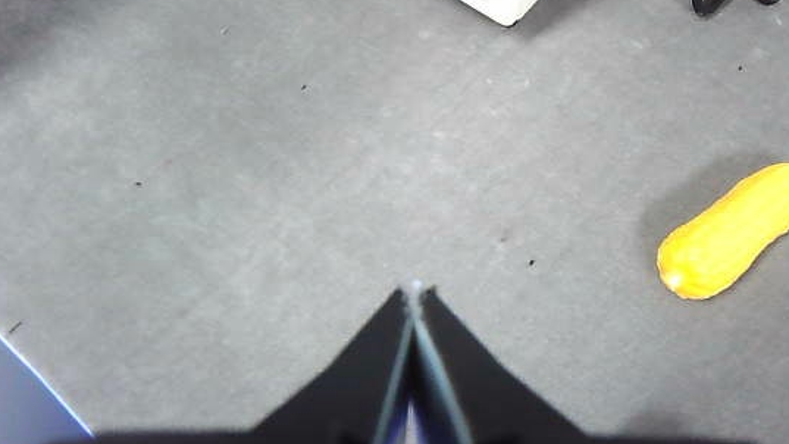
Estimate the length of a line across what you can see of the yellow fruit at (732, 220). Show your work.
Physical size ~ 4.1 cm
Endpoints: (717, 200), (758, 255)
Apparent size = sqrt((758 - 717)**2 + (255 - 200)**2) = 69 px
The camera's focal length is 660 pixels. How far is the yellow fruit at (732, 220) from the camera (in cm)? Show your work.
Depth = focal length * physical size / apparent size = 660 * 4.1 / 69 = 39.2 cm
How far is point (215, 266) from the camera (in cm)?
43.5
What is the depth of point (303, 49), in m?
0.520
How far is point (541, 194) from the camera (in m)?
0.464
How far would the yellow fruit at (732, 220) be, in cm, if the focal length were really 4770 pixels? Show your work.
Depth = focal length * physical size / apparent size = 4770 * 4.1 / 69 = 283.4 cm
